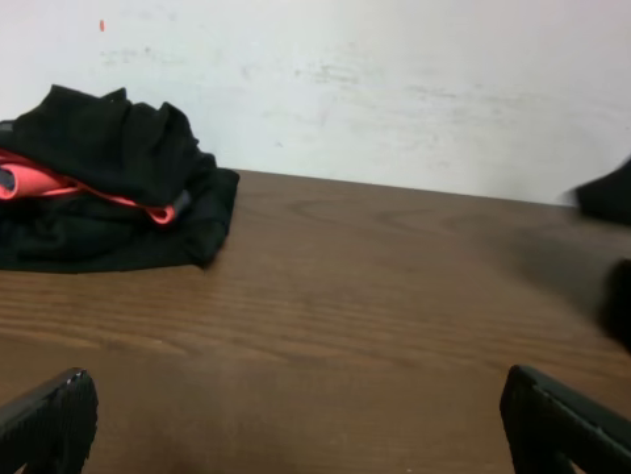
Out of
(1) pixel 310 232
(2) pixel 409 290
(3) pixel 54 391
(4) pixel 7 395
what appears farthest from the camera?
(1) pixel 310 232

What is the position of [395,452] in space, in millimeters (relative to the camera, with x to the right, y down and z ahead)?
(51, 138, 276)

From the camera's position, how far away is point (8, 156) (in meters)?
0.325

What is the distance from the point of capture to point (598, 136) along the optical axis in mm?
637

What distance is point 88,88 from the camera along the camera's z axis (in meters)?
0.535

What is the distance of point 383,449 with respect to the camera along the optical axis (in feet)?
0.906

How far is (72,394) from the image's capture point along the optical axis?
0.082 meters

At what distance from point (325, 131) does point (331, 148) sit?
2.7cm

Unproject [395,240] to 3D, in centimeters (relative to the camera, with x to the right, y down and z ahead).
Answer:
(9.3, 0.4, 51.3)

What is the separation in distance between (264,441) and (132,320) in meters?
0.146

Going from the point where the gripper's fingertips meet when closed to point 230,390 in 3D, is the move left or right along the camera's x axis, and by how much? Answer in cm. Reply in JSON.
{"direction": "left", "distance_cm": 5.3}

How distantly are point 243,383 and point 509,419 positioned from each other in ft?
0.766

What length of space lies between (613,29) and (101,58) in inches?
25.64

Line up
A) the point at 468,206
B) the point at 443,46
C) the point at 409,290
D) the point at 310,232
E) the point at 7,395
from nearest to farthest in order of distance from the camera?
the point at 7,395 < the point at 409,290 < the point at 310,232 < the point at 443,46 < the point at 468,206

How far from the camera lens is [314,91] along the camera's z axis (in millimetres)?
566

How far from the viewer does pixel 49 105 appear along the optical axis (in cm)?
40.2

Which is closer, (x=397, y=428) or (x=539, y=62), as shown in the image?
(x=397, y=428)

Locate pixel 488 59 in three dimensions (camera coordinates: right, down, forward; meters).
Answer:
(0.224, -0.230, 0.567)

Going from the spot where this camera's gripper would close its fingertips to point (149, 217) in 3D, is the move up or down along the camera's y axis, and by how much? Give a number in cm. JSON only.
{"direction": "up", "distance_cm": 5.1}

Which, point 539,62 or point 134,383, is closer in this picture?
point 134,383

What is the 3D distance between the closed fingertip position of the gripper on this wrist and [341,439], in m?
0.207

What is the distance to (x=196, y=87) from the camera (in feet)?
1.800

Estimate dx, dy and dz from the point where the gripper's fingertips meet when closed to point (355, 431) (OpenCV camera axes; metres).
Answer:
(0.033, 0.095, 0.189)

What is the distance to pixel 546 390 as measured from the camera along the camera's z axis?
0.273ft

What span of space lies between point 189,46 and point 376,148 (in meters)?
0.283

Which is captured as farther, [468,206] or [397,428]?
[468,206]

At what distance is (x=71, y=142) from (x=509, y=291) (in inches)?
17.46
